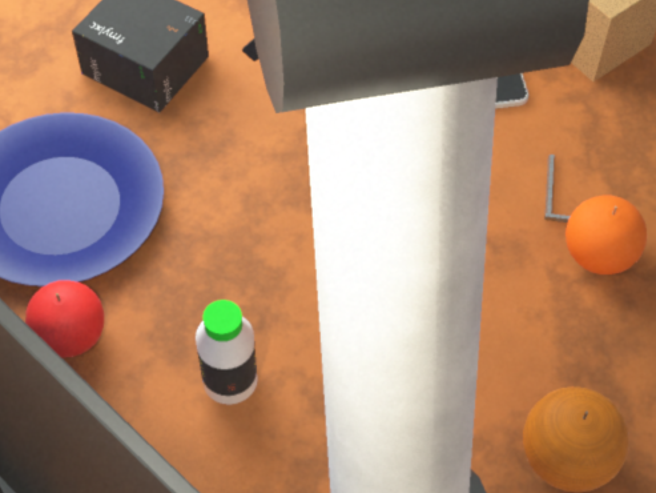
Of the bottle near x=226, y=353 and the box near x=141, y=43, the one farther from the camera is the box.
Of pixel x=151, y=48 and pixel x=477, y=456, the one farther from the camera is pixel x=151, y=48.
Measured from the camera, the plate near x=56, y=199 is 1.155 m away.
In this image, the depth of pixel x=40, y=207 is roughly 1.150 m.
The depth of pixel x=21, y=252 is 1.120 m.
